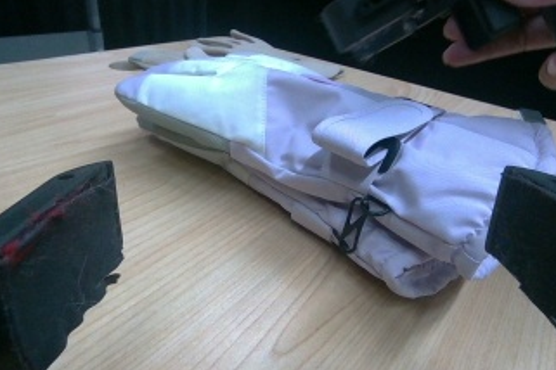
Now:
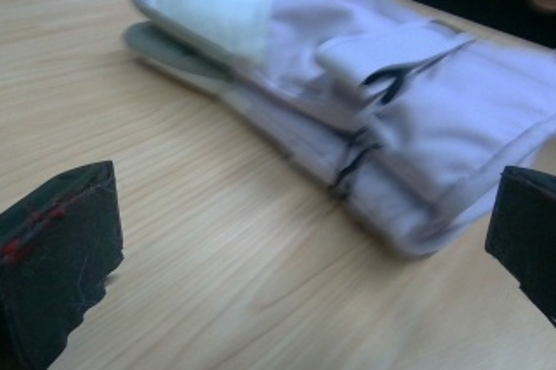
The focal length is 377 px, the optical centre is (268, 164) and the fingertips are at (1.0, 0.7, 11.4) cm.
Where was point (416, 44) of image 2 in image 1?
[400, 118]
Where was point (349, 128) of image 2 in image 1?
[351, 198]
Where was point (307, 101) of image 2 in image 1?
[308, 176]
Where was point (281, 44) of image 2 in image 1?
[278, 127]
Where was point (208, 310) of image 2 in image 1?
[230, 360]
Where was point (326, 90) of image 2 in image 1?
[326, 166]
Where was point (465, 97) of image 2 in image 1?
[453, 160]
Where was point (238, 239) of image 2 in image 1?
[252, 293]
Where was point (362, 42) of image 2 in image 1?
[354, 120]
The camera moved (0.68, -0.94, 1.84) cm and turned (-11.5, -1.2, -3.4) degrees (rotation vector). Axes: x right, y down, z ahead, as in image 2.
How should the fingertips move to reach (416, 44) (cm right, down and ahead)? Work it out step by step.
Same point in image 1: (400, 118)
Lens distortion: small
Without the rotation = (400, 118) rotated by (11.5, 1.2, 3.4) degrees = (420, 46)
Parallax in x = 420 − 416 = 4 px, too small to triangulate
Estimated depth ≈ 17.3 cm
Right of the camera = (x − centre x) × depth / focal length = (416 − 268) × 17.3 / 377 = 6.8 cm
Down from the camera = (y − centre y) × depth / focal length = (44 − 164) × 17.3 / 377 = -5.5 cm
From the fingertips = (right, down, depth) − fingertips = (6.8, -5.5, 17.3) − (1.0, 0.7, 11.4) = (5.8, -6.2, 5.9) cm
Between the fingers? no
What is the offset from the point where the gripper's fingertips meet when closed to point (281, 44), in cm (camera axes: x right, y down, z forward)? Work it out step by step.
Same point in image 1: (278, 127)
Lens distortion: small
Without the rotation = (278, 127) rotated by (11.5, 1.2, 3.4) degrees = (291, 49)
Parallax in x = 291 − 281 = 10 px
Pixels from centre = 291 − 268 = 23 px
Depth = (focal length × move right − pixels from centre × move ahead) / parallax = (377 × 0.68 − 23 × 1.84) / 10 = (256.36 − 42.32) / 10 = 214.04 / 10 = 21.4 cm
Right of the camera = (x − centre x) × depth / focal length = (281 − 268) × 21.4 / 377 = 0.7 cm
Down from the camera = (y − centre y) × depth / focal length = (44 − 164) × 21.4 / 377 = -6.8 cm
From the fingertips = (right, down, depth) − fingertips = (0.7, -6.8, 21.4) − (1.0, 0.7, 11.4) = (-0.3, -7.5, 10.0) cm
Between the fingers? no
